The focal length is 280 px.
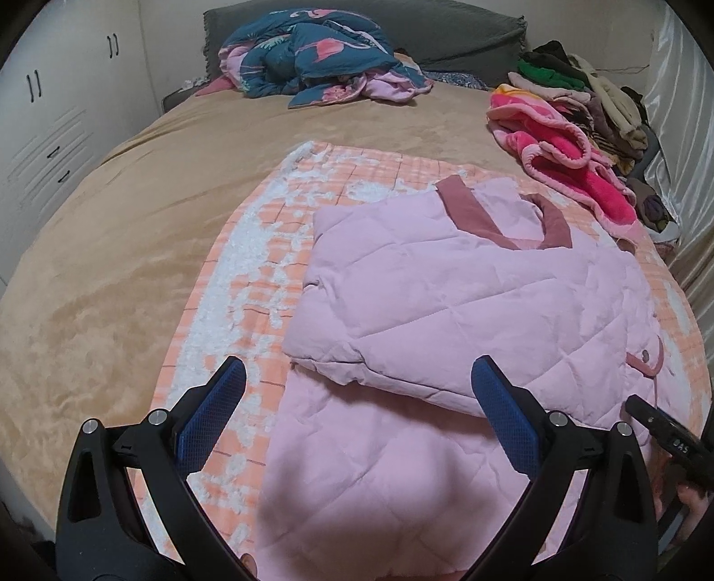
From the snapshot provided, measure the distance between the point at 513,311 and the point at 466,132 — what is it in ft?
2.25

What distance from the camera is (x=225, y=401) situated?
0.289 feet

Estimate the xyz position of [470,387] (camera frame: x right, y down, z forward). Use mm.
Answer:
(70, 60, 154)

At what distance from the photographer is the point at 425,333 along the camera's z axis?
0.18 m

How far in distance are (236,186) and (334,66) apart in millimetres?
645

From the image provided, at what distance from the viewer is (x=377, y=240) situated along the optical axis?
24.9 cm

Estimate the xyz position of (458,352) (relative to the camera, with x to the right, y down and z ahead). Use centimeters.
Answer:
(6.7, 4.1, 17.1)

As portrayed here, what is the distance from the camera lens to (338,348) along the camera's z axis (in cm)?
18.2

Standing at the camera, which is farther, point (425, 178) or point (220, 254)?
point (425, 178)

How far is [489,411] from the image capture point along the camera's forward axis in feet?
0.29

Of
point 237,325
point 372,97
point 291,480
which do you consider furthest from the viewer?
point 372,97

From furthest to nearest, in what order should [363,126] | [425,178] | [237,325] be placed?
1. [363,126]
2. [425,178]
3. [237,325]

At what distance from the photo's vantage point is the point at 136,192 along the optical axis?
1.527 ft

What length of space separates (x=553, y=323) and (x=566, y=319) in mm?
19

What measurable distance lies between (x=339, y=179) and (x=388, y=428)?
39.0cm

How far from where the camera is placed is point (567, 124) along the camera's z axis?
0.44 m

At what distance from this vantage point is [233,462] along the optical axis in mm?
184

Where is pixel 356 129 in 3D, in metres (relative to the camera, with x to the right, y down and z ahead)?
(-0.001, -0.405, 0.614)

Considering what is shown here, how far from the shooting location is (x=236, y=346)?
9.97 inches

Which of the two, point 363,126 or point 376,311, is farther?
point 363,126

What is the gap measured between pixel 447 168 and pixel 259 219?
371 mm

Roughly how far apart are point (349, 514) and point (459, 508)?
8.2 centimetres

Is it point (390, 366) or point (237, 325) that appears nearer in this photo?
point (390, 366)
